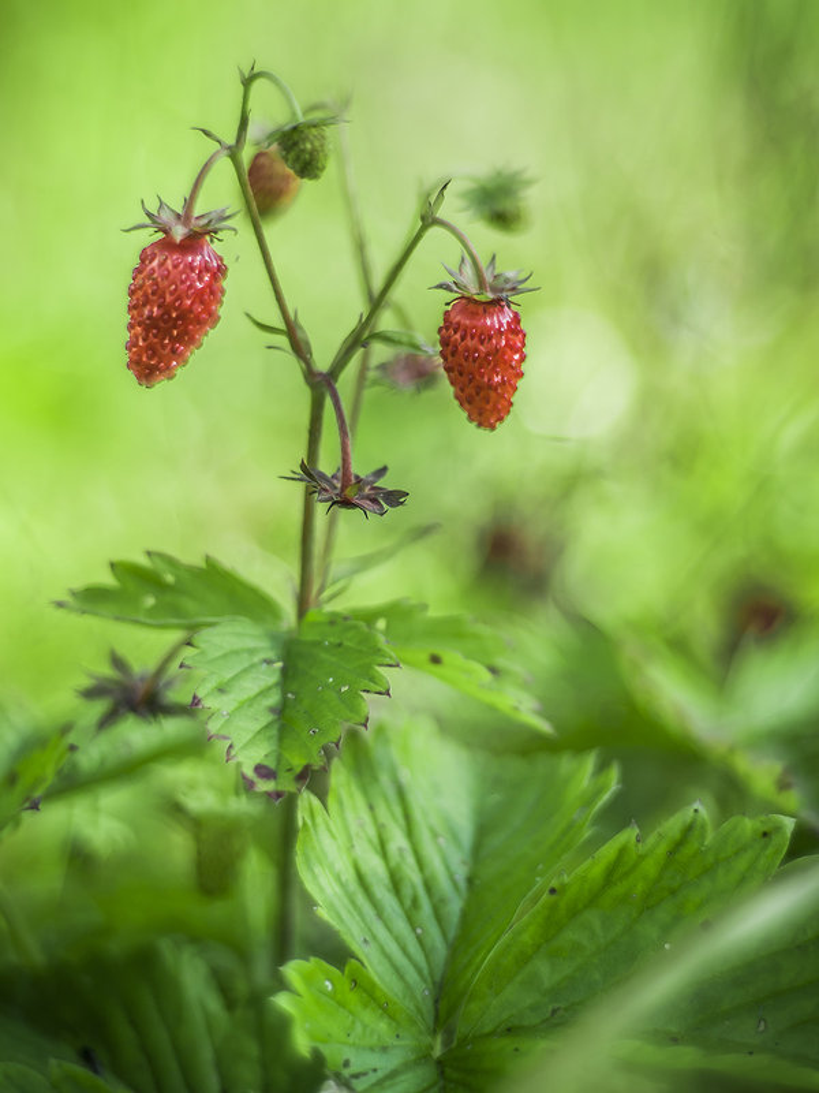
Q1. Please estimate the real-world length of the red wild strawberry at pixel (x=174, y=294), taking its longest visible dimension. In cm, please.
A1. Roughly 1.7 cm.

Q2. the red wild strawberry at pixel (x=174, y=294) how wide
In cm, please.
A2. 0.9 cm

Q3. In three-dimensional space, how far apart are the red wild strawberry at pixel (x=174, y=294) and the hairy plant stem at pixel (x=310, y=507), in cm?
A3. I'd say 2.5 cm.

